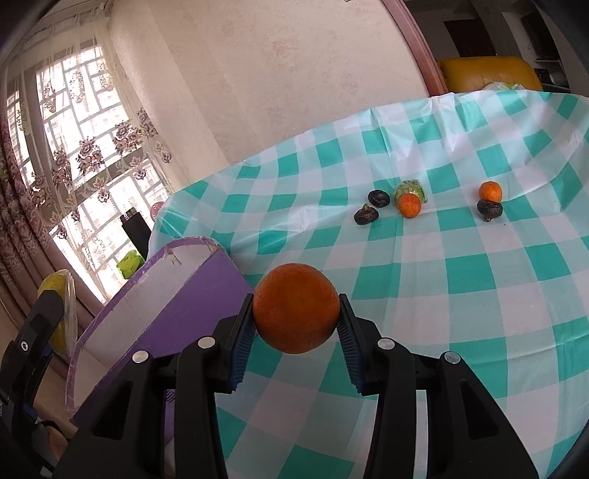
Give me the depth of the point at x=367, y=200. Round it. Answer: 43 centimeters
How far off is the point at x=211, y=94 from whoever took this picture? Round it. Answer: 80 centimeters
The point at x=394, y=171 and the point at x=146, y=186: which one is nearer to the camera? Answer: the point at x=394, y=171
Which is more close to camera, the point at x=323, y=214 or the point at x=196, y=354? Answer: the point at x=196, y=354
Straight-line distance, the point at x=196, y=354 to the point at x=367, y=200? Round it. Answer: 42 centimeters
